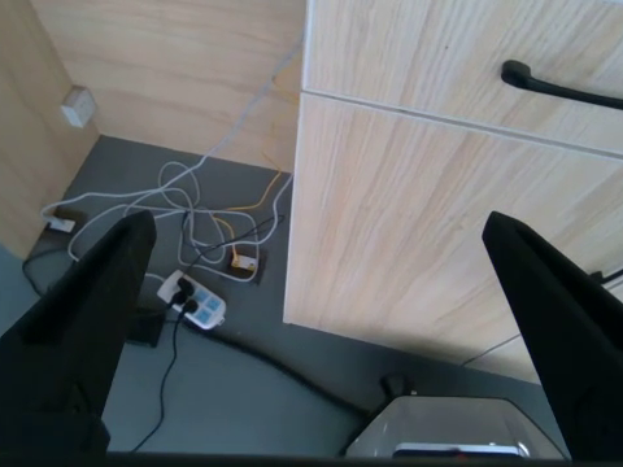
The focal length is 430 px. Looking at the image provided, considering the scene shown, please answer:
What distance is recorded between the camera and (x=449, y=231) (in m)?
0.544

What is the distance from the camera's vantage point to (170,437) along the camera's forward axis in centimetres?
88.0

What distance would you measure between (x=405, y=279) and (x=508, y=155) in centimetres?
30.0

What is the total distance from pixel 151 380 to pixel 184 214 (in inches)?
16.53

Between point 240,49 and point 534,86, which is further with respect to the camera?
point 240,49

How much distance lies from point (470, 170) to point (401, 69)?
141 millimetres

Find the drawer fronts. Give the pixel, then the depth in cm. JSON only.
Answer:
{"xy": [487, 169], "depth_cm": 43.9}

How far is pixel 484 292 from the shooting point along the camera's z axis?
0.664 m

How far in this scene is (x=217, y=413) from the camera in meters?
0.912

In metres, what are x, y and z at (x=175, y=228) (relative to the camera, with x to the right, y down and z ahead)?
(-0.350, -0.012, 1.099)

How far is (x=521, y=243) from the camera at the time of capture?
11.7cm

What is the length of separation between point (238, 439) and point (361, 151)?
712mm

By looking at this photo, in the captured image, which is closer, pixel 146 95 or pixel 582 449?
pixel 582 449

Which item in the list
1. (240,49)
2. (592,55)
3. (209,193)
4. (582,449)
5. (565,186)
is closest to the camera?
(582,449)

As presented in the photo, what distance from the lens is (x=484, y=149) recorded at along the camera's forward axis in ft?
1.368

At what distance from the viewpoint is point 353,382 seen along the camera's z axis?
97.0 centimetres

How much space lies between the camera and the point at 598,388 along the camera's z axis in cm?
8.6

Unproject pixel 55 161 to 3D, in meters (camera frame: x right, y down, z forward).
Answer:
(-0.649, -0.183, 1.063)
